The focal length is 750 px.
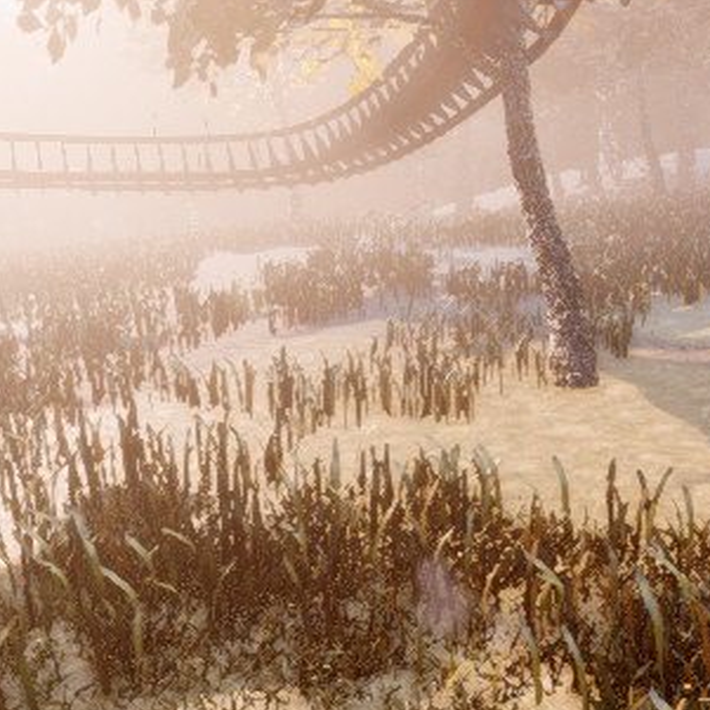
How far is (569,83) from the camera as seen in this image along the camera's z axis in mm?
52800

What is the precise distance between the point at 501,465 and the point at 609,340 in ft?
28.2

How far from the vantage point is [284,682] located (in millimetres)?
6806

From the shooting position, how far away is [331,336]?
20138mm

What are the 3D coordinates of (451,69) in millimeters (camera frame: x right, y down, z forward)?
(1991, -5880, 16587)

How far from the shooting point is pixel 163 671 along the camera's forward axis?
6.75 m

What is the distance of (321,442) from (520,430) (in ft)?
11.0

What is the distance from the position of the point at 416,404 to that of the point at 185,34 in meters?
7.45

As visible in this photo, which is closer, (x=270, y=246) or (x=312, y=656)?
(x=312, y=656)

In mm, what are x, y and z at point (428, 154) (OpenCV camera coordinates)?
(5472, -14990, 59868)

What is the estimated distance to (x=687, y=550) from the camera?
8028mm

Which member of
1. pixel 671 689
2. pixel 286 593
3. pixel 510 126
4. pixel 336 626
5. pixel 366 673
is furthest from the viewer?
pixel 510 126

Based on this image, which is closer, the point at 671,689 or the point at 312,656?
the point at 671,689

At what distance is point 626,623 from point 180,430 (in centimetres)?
870

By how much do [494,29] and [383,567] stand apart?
10438mm

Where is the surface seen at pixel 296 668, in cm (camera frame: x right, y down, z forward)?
(-58, 304, 699)

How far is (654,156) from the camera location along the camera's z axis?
55393mm

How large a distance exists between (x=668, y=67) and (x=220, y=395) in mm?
56131

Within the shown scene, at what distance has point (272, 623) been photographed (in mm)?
7607

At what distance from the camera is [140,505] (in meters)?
10.1

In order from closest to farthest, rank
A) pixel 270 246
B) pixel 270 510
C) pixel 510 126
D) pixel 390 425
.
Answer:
pixel 270 510
pixel 390 425
pixel 510 126
pixel 270 246

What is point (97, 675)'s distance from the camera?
20.9 ft

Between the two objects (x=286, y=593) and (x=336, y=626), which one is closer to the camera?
(x=336, y=626)
